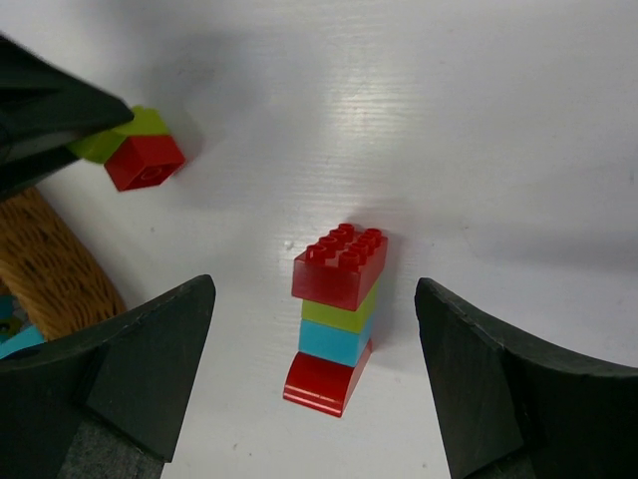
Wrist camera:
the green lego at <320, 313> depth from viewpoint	8 inches.
